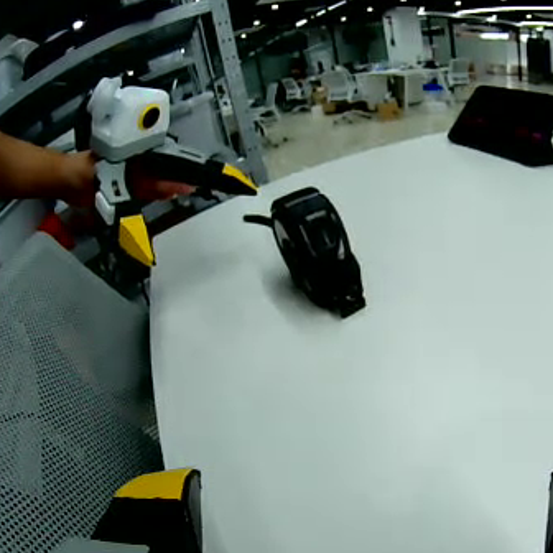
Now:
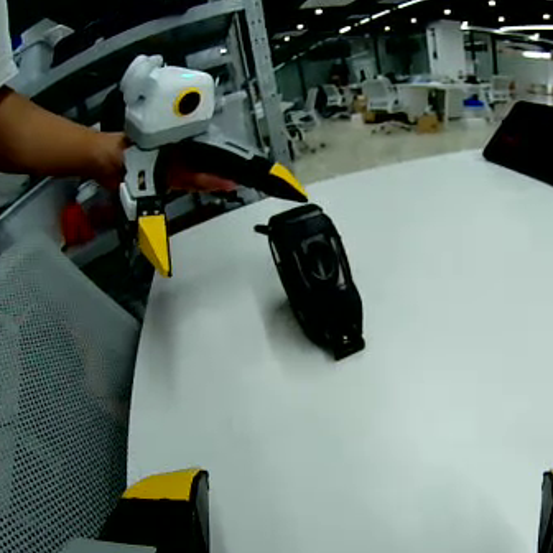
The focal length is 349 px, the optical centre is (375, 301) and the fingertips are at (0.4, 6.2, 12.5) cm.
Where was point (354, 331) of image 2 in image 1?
[356, 291]
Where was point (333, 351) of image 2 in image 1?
[339, 310]
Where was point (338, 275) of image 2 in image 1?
[339, 246]
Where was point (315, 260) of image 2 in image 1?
[320, 232]
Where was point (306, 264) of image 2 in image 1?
[312, 236]
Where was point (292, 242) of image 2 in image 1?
[297, 218]
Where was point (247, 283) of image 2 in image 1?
[249, 264]
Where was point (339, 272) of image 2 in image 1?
[340, 243]
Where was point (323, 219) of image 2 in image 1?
[322, 198]
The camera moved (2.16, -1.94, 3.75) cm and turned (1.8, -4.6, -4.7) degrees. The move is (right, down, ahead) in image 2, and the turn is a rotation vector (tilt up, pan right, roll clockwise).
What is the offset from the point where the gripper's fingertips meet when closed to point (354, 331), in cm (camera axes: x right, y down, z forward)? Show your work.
Match in image 1: (356, 291)
Lens distortion: small
Without the rotation = (356, 291) rotated by (-1.8, 4.6, 4.7) degrees = (384, 302)
Disparity in x = 384 − 354 = 30 px
Pixels from centre = 384 − 375 = 9 px
Depth = (focal length × move right − pixels from centre × move ahead) / disparity = (349 × 2.16 − 9 × 3.75) / 30 = (753.84 − 33.75) / 30 = 720.09 / 30 = 24.0 cm
Right of the camera = (x − centre x) × depth / focal length = (354 − 375) × 24.0 / 349 = -1.4 cm
Down from the camera = (y − centre y) × depth / focal length = (331 − 301) × 24.0 / 349 = 2.1 cm
Offset = (right, down, depth) − fingertips = (-1.4, 2.1, 24.0) − (0.4, 6.2, 12.5) = (-1.8, -4.1, 11.5) cm
If I closed now, would that point be between the fingertips? no
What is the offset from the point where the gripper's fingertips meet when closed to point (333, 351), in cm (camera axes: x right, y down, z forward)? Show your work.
Match in image 1: (339, 310)
Lens distortion: small
Without the rotation = (339, 310) rotated by (-1.8, 4.6, 4.7) degrees = (366, 319)
Disparity in x = 366 − 333 = 33 px
Pixels from centre = 366 − 375 = -9 px
Depth = (focal length × move right − pixels from centre × move ahead) / disparity = (349 × 2.16 − (-9) × 3.75) / 33 = (753.84 − (-33.75)) / 33 = 787.59 / 33 = 23.9 cm
Right of the camera = (x − centre x) × depth / focal length = (333 − 375) × 23.9 / 349 = -2.9 cm
Down from the camera = (y − centre y) × depth / focal length = (351 − 301) × 23.9 / 349 = 3.4 cm
Offset = (right, down, depth) − fingertips = (-2.9, 3.4, 23.9) − (0.4, 6.2, 12.5) = (-3.3, -2.8, 11.4) cm
If I closed now, would that point be between the fingertips? no
